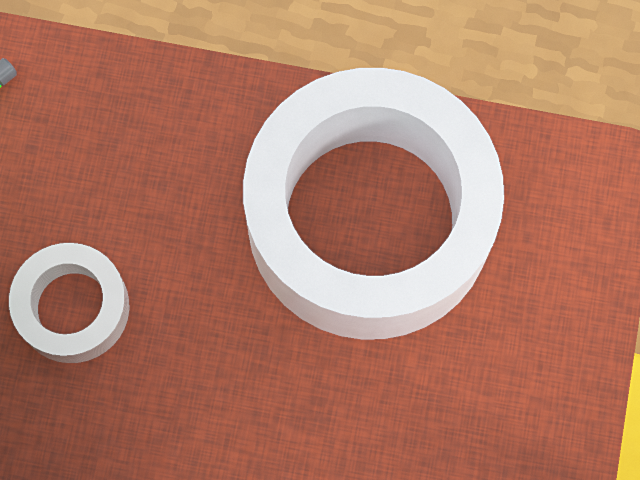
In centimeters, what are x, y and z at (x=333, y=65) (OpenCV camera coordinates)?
(1.4, -17.6, 153.1)

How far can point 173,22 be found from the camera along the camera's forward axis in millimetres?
1542

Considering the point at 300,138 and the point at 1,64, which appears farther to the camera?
the point at 1,64

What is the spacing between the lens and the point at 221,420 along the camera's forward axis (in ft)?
2.210

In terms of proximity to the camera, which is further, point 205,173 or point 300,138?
point 205,173

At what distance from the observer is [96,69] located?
28.17 inches

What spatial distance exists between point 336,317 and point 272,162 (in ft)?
0.236

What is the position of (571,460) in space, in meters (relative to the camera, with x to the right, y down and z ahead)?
(0.111, 0.097, 0.670)

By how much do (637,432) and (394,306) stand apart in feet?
0.421

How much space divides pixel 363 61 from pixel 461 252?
908 mm

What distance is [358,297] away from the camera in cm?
63.9

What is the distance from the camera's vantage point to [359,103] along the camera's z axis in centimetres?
66.1

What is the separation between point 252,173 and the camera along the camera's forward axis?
25.69 inches

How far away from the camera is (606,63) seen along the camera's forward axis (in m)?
1.533

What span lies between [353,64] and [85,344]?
2.976 feet

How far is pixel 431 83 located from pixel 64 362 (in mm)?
205

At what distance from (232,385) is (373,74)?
15.1cm

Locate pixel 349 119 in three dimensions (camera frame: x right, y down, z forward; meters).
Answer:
(0.013, -0.053, 0.674)

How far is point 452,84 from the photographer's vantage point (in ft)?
5.008

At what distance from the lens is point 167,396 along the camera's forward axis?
0.676 m
